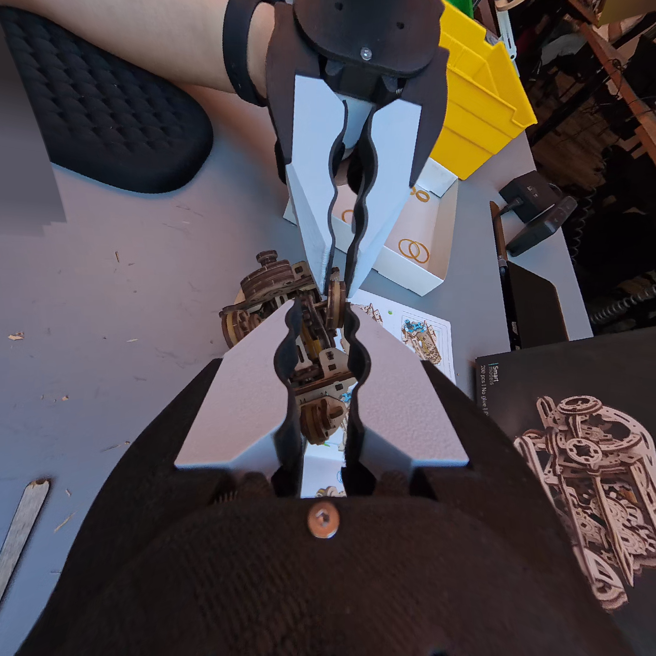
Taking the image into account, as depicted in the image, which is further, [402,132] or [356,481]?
[356,481]

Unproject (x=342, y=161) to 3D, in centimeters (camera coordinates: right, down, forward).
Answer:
(1.0, -11.6, 19.1)

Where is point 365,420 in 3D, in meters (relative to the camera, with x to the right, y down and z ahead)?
(0.010, 0.025, 0.073)

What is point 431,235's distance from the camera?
0.344 m

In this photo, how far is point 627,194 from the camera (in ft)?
5.327

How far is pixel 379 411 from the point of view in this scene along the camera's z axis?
76 millimetres

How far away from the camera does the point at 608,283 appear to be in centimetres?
184.1

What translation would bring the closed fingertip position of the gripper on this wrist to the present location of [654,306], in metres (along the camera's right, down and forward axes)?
(1.583, -0.092, 1.180)

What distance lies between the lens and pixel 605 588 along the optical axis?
0.516 feet

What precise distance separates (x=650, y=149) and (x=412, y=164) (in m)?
2.098

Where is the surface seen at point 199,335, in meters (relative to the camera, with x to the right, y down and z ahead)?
(-0.093, 0.005, 0.199)

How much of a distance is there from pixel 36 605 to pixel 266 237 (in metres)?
0.258

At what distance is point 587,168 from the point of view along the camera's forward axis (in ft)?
10.219

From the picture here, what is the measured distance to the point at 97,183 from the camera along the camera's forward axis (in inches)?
8.33

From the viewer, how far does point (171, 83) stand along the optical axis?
252mm

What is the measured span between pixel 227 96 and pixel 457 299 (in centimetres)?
34.2

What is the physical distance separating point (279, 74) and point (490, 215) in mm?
406

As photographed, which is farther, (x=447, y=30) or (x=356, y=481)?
(x=447, y=30)

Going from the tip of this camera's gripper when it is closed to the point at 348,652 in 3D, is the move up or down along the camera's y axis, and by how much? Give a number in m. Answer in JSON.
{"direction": "down", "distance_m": 0.057}

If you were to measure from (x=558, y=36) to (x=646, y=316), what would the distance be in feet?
10.740

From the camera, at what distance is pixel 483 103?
32.4 centimetres

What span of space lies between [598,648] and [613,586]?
19.6 cm

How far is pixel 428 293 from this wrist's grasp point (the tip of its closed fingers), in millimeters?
193

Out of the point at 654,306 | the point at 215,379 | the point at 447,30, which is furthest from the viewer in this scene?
the point at 654,306

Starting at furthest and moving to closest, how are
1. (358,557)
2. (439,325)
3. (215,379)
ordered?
(439,325) > (215,379) > (358,557)

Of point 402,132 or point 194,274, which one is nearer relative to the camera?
point 402,132

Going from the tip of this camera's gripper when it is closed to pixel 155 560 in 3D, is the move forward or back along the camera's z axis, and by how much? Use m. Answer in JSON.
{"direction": "back", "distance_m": 0.108}
